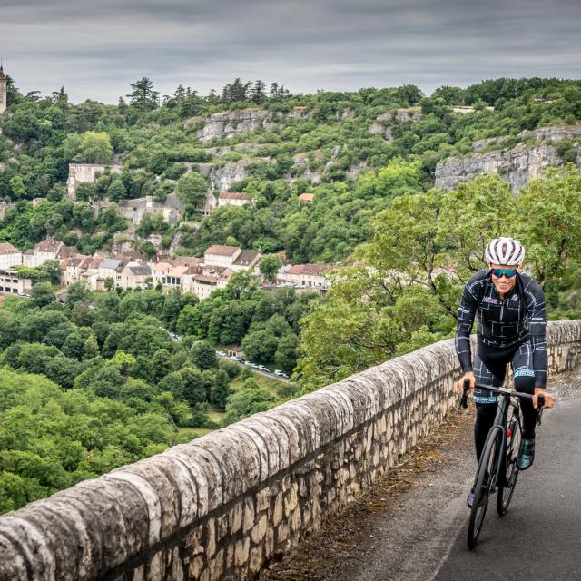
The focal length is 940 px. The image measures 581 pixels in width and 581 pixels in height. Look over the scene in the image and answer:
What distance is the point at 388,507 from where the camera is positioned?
6465mm

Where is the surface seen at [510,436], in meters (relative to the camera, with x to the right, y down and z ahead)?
(1.41, 0.93, 6.01)

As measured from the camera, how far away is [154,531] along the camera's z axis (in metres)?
4.02

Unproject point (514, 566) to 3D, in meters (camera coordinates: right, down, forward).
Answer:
(1.26, 1.55, 5.27)

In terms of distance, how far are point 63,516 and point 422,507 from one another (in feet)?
11.5

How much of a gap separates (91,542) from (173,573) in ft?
2.50

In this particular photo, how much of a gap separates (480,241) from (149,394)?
60.7m

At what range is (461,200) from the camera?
67.8 feet

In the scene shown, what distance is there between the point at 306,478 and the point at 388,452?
1799 mm

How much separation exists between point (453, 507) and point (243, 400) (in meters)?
63.8

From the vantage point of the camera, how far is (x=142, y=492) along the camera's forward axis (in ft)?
13.1

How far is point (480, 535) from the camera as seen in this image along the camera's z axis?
5.77 metres

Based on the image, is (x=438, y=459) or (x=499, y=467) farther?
(x=438, y=459)

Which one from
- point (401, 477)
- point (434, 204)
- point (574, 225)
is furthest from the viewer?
point (434, 204)

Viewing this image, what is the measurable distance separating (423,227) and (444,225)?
97 centimetres

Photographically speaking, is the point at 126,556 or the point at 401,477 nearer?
the point at 126,556

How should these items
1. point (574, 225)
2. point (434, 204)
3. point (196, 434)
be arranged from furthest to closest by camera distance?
point (196, 434) > point (434, 204) > point (574, 225)

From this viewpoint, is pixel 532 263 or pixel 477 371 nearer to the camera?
pixel 477 371

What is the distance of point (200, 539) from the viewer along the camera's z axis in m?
4.44

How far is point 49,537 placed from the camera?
339 centimetres

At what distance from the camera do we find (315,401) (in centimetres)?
589

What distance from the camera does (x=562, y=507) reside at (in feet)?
20.8

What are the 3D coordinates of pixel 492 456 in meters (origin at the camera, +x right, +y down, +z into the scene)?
(1.21, 0.99, 5.61)
